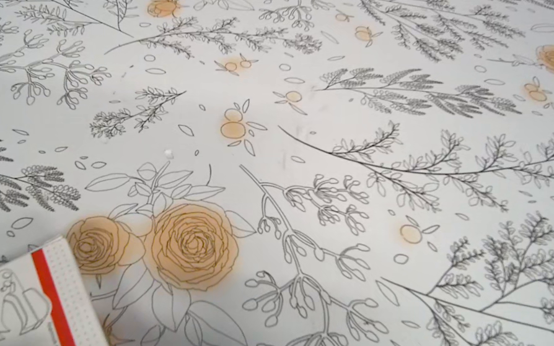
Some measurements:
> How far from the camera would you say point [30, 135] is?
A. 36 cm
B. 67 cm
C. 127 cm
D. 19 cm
D
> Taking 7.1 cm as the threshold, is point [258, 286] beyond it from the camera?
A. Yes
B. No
A
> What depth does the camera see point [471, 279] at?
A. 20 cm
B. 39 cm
A
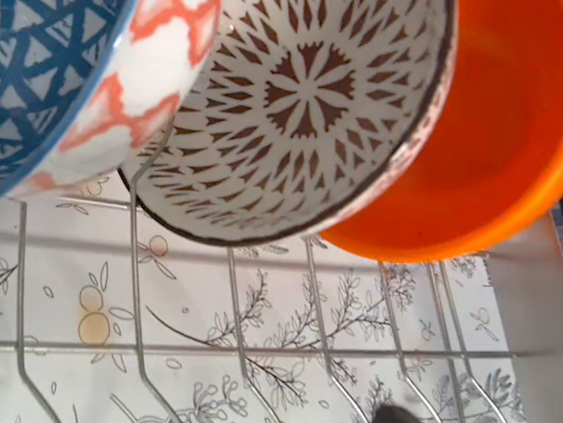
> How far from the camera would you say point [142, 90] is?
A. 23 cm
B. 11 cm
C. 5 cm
B
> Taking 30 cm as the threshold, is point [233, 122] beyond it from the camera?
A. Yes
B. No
B
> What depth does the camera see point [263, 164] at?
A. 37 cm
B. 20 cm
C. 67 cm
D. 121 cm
B
